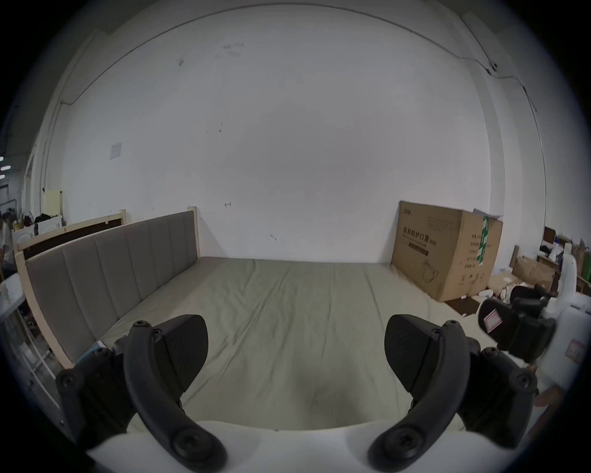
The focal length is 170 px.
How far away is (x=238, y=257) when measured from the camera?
1.239 m

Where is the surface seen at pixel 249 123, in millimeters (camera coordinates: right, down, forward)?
(-317, -786, 1021)

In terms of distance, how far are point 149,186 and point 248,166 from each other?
0.893 m

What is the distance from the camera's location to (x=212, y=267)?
3.433ft

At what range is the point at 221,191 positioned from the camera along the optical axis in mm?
1130

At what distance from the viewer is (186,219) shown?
3.305 ft

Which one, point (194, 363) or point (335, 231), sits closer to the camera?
point (194, 363)

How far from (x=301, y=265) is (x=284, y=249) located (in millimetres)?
166

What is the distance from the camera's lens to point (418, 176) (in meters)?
1.102

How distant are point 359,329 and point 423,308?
387 mm

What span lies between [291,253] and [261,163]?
655 mm

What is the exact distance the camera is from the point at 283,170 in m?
1.111

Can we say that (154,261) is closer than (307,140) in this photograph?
Yes

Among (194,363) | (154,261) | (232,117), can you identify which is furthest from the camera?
(232,117)

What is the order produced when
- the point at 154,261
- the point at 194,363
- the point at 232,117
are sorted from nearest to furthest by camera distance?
the point at 194,363 < the point at 154,261 < the point at 232,117

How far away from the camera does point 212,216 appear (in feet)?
3.830

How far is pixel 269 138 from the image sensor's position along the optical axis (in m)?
1.054

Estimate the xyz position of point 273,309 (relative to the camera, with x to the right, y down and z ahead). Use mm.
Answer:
(-91, 298, 679)

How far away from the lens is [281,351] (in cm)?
46.8

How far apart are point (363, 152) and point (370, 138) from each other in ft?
0.414

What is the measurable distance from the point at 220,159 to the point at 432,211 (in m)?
1.400

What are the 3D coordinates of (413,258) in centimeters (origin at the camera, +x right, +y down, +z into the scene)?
(77.1, 13.7, 97.9)

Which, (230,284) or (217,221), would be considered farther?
(217,221)
